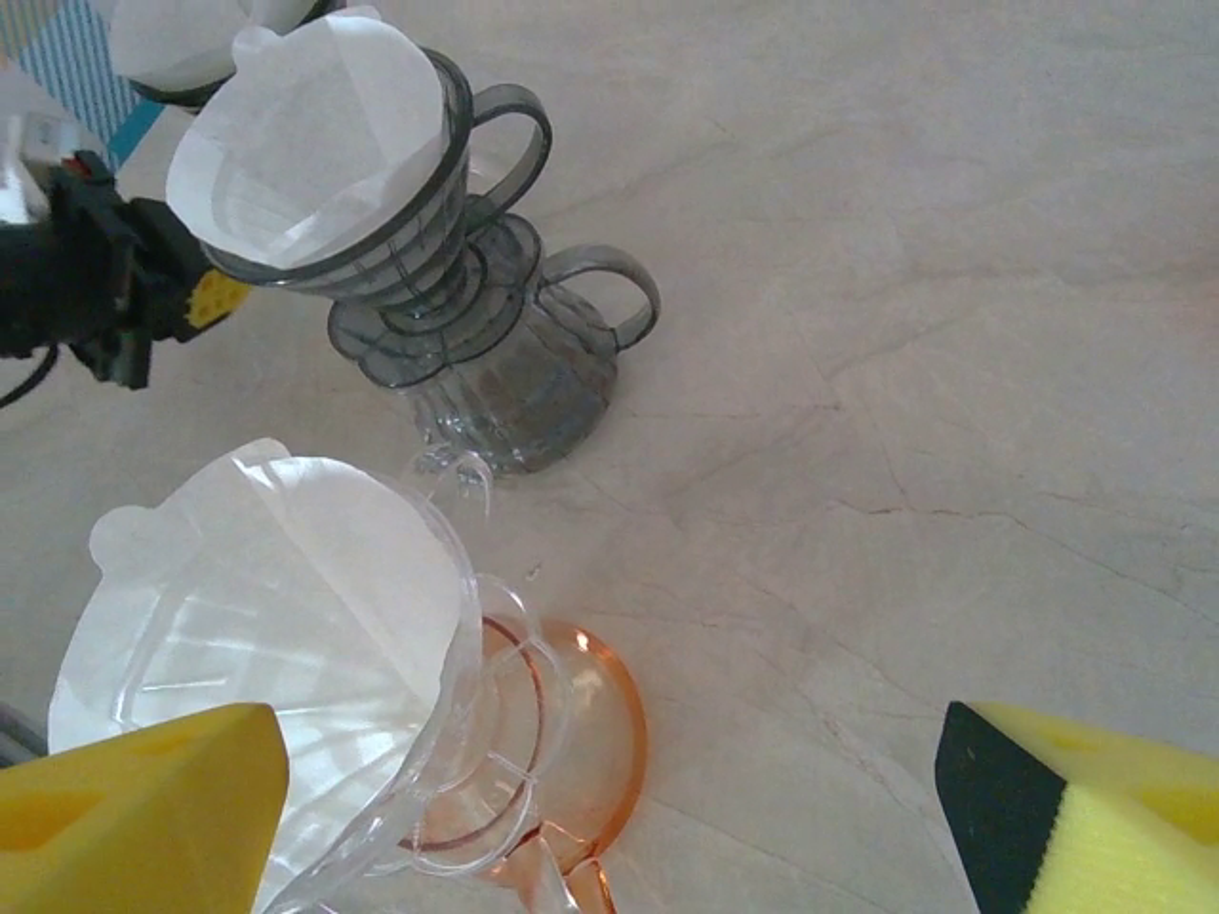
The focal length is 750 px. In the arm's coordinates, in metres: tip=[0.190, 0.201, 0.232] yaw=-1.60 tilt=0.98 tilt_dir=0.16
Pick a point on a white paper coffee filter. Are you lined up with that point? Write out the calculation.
White paper coffee filter: pixel (319, 141)
Where the gripper would land if lowered vertically: (775, 820)
Gap right in the image ≈ -0.108 m
Gap up in the image ≈ 0.193 m
Image right, in the arm's axes = (cos(yaw), sin(yaw)) = (cos(-1.60), sin(-1.60)) = (-0.029, -1.000)
Image up, in the arm's axes = (-sin(yaw), cos(yaw)) = (1.000, -0.029)
Move = gap right × image right + gap up × image up = -0.108 × (-0.029, -1.000) + 0.193 × (1.000, -0.029) = (0.196, 0.102) m
New position = tip + move = (0.190, 0.201) + (0.196, 0.102) = (0.386, 0.303) m
Distance to move = √(0.196² + 0.102²) = 0.221 m
Lined up (within 0.02 m)? 0.221 ≥ 0.02, so no
